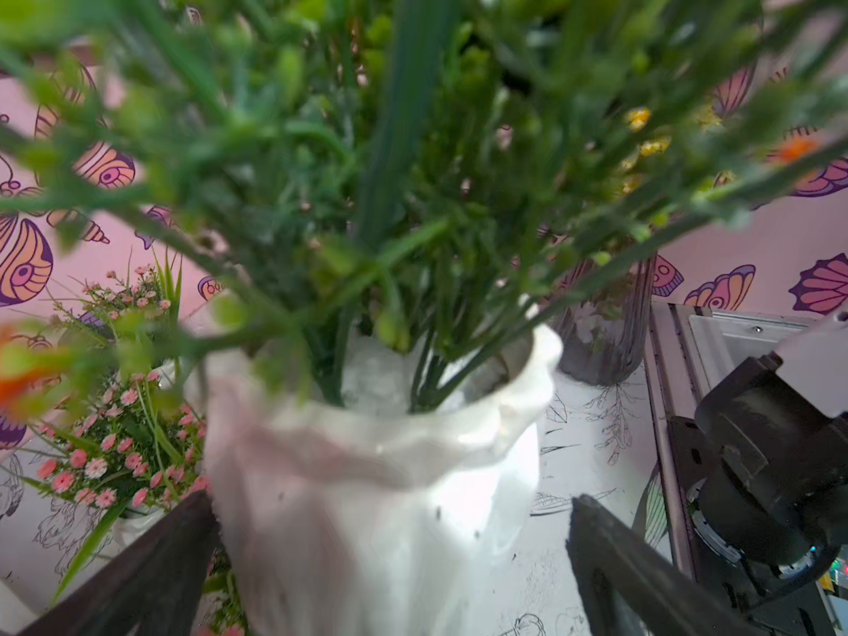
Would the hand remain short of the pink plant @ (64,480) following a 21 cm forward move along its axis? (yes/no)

No.

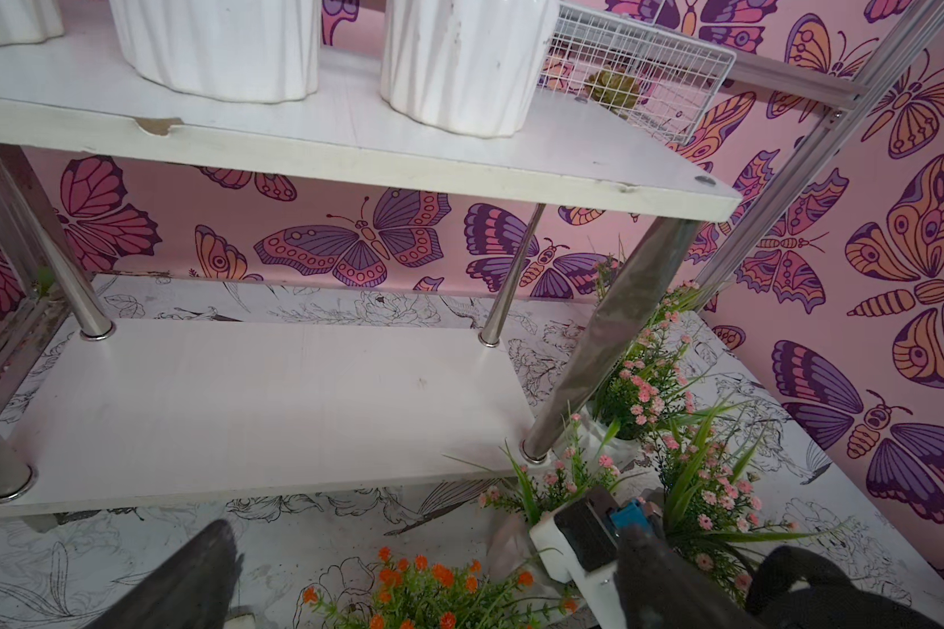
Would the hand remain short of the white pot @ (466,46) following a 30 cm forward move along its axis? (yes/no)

No.

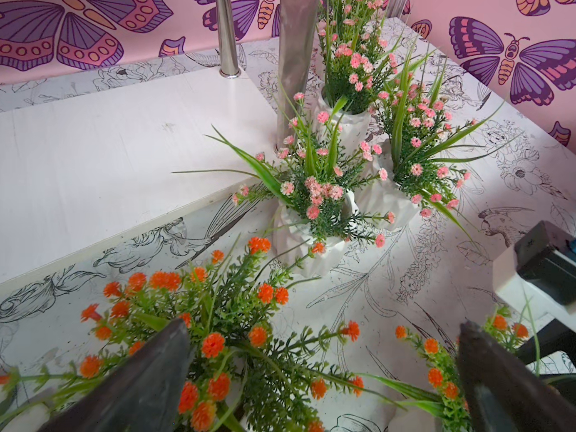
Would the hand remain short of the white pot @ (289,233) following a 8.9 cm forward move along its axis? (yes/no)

Yes.

